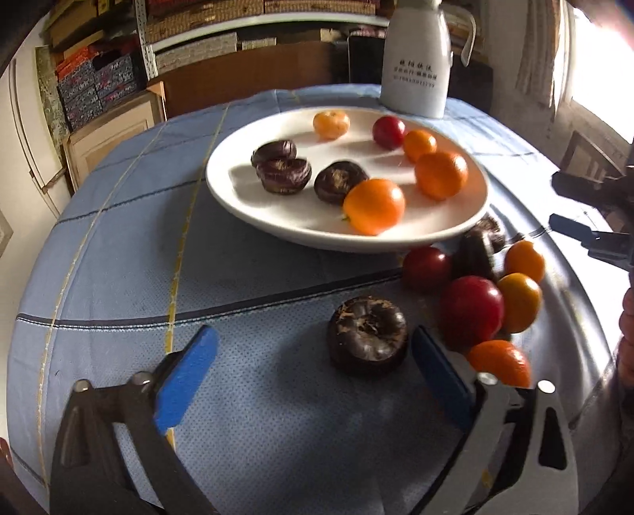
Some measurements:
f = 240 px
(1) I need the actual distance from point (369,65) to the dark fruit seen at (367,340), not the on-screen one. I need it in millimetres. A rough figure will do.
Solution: approx. 1231 mm
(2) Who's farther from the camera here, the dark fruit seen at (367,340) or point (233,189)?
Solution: point (233,189)
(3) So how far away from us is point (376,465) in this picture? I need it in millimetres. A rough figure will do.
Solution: approx. 81 mm
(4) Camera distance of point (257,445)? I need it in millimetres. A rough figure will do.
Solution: approx. 90 mm
